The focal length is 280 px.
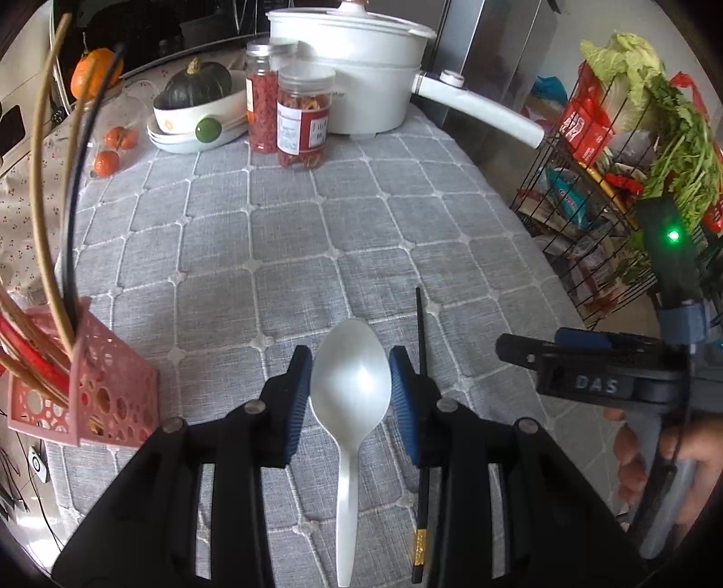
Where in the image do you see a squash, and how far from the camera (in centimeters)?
[197, 84], 24.0 centimeters

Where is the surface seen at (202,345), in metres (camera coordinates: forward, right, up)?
(0.185, -0.110, -0.046)

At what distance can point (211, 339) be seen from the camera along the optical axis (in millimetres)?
189

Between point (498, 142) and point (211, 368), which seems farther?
point (498, 142)

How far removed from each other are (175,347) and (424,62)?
621 mm

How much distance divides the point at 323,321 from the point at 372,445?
9.9 centimetres

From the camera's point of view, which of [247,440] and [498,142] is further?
[498,142]

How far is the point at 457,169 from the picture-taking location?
34.5cm

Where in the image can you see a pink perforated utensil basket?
[109, 389]

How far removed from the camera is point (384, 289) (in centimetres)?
23.2

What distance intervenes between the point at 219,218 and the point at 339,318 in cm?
15.4

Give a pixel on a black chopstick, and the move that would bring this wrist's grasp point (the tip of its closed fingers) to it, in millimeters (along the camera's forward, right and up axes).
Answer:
(421, 362), offset (69, 55, -24)

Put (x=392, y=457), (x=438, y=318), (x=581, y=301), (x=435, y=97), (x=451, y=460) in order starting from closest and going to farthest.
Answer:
(x=451, y=460), (x=392, y=457), (x=438, y=318), (x=435, y=97), (x=581, y=301)

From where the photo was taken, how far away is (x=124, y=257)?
0.682 ft

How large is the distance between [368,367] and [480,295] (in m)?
0.170

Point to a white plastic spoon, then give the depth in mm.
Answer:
(350, 398), 117 mm

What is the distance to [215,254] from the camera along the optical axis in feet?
0.741

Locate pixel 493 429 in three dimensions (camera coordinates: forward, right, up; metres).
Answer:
(0.066, 0.043, -0.043)

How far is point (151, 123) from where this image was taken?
26.2 centimetres

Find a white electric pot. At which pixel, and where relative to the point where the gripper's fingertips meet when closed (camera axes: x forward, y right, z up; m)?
(348,73), offset (0.120, -0.001, 0.276)

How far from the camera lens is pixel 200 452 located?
0.063m

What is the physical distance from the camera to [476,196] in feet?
1.043
